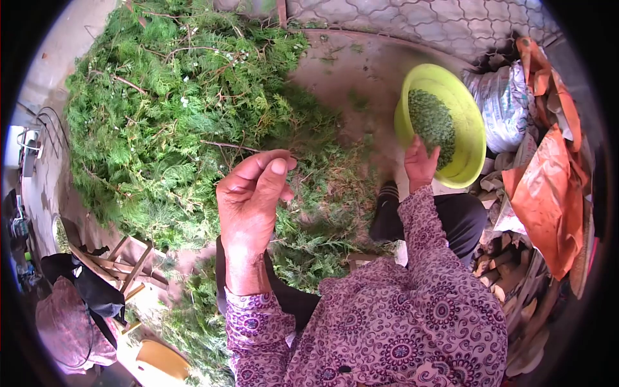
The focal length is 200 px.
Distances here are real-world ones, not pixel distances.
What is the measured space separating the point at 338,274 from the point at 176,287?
2.311 feet

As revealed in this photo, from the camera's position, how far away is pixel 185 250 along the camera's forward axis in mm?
677

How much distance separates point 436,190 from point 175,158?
102.2 centimetres

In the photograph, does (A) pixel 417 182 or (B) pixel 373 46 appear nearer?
(A) pixel 417 182

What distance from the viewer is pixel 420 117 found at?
2.085 ft

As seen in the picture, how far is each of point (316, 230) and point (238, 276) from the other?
20.35 inches

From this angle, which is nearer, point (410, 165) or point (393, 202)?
point (410, 165)

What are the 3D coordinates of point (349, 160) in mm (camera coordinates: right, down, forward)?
(155, -113, 691)

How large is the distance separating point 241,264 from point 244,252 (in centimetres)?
1.7

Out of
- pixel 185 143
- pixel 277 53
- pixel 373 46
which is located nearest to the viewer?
pixel 185 143

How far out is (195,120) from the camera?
1.631 feet

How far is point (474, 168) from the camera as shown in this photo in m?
0.57

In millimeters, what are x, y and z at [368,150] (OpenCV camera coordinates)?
(232, -154, 692)

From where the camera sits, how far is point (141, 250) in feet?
2.12

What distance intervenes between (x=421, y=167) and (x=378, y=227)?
0.955ft

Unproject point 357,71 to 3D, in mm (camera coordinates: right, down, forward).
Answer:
(208, -486, 669)

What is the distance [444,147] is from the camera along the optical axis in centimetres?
68.4

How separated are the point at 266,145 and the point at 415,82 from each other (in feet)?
2.08

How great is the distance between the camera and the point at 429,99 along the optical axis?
0.65 m

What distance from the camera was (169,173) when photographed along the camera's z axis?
489mm

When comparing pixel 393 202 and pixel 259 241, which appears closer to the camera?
pixel 259 241

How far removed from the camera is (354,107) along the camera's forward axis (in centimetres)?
68.3

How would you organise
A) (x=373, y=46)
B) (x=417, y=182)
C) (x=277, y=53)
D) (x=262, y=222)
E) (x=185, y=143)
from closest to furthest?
(x=262, y=222) → (x=417, y=182) → (x=185, y=143) → (x=277, y=53) → (x=373, y=46)
